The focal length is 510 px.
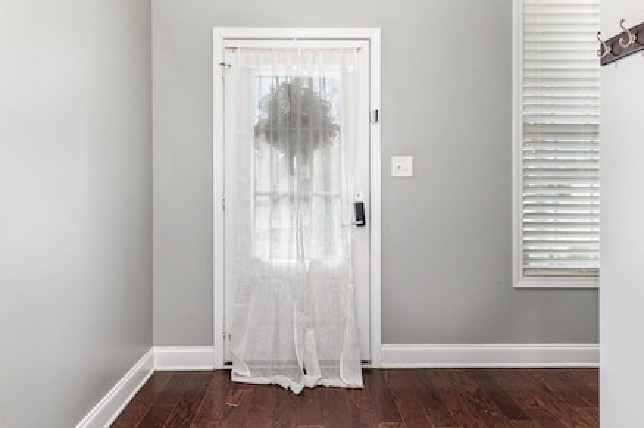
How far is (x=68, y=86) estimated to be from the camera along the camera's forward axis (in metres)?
1.93

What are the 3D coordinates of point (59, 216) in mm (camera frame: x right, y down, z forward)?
(-985, 10, 1872)

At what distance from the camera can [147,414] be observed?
8.13 ft

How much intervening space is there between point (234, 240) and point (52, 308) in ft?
4.30

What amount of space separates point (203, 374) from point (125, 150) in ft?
4.53

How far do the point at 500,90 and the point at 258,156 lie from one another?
1530 mm

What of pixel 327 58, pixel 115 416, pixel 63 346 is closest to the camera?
pixel 63 346

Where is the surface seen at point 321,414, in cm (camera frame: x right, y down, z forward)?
(-1, 97, 251)

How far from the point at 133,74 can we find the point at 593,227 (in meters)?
2.83

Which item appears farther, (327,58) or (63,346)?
(327,58)

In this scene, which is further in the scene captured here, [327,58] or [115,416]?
[327,58]

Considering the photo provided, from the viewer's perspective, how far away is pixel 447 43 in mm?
3050

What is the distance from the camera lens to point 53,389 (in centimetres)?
186

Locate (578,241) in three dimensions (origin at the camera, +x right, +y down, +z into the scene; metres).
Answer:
(1.55, 0.17, 3.14)

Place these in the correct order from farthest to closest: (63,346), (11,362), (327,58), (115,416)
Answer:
1. (327,58)
2. (115,416)
3. (63,346)
4. (11,362)

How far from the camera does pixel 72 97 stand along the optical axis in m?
1.97

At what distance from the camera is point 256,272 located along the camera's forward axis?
2988mm

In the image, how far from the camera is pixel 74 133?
198cm

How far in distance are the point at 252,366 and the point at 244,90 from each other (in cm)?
161

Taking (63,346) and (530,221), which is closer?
(63,346)

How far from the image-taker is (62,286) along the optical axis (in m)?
1.90

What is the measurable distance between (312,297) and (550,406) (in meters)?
1.34

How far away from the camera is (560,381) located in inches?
117
